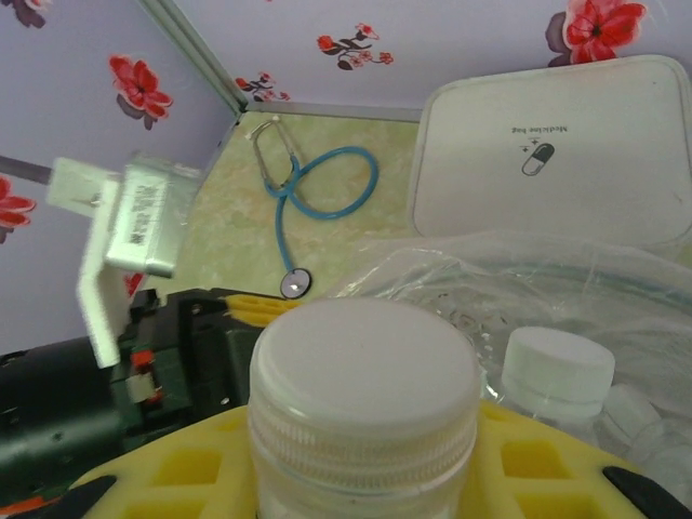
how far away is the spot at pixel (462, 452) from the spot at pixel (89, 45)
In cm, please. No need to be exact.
Roughly 75 centimetres in a straight line.
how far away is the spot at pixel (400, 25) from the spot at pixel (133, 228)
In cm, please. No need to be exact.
Roughly 49 centimetres in a straight line.
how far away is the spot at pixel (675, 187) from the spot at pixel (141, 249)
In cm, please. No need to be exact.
Roughly 41 centimetres in a straight line.
